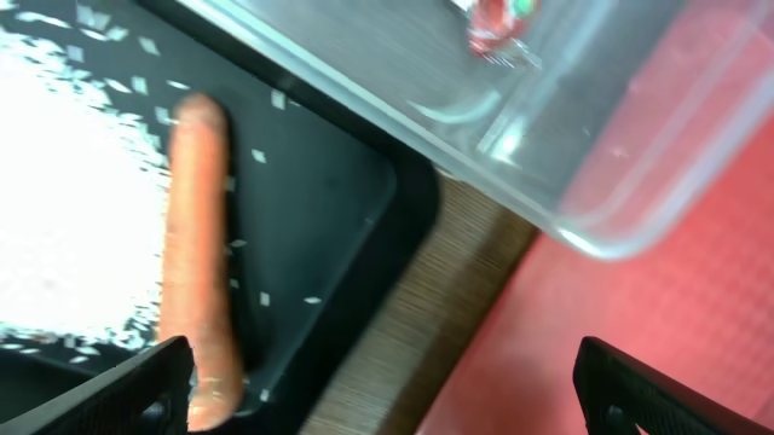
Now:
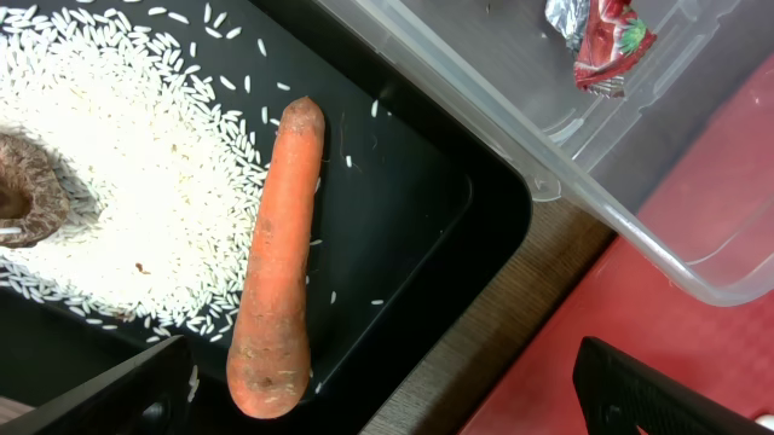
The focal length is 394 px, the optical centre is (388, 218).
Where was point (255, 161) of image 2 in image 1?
[164, 165]
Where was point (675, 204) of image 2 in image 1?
[610, 172]
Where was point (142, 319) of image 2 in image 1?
[62, 340]
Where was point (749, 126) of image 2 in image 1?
[672, 86]
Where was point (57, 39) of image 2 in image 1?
out of view
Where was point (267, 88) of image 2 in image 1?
[164, 89]
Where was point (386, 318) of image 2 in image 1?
[324, 316]
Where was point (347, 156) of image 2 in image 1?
[256, 151]
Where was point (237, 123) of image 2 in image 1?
[138, 128]
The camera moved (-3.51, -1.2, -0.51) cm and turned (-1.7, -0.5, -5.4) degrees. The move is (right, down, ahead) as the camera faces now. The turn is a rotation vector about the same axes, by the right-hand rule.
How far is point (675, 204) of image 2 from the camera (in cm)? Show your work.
Same point in image 1: (610, 172)
Lens distortion: small
Without the rotation = (610, 172) rotated by (1.7, 0.5, 5.4) degrees = (619, 181)
Shift in x = 619 − 675 = -56 px
Pixels from centre = 619 − 388 = 231 px
Depth = (focal length × move right − pixels from centre × move ahead) ÷ shift = (394 × (-3.51) − 231 × (-0.51)) ÷ (-56) = (-1382.94 − (-117.81)) ÷ (-56) = -1265.13 ÷ (-56) = 22.6 cm
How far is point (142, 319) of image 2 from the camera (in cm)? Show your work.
Same point in image 1: (62, 340)
Lens distortion: small
Without the rotation = (62, 340) rotated by (1.7, 0.5, 5.4) degrees = (61, 296)
Shift in x = 61 − 142 = -81 px
Pixels from centre = 61 − 388 = -327 px
Depth = (focal length × move right − pixels from centre × move ahead) ÷ shift = (394 × (-3.51) − (-327) × (-0.51)) ÷ (-81) = (-1382.94 − 166.77) ÷ (-81) = -1549.71 ÷ (-81) = 19.1 cm
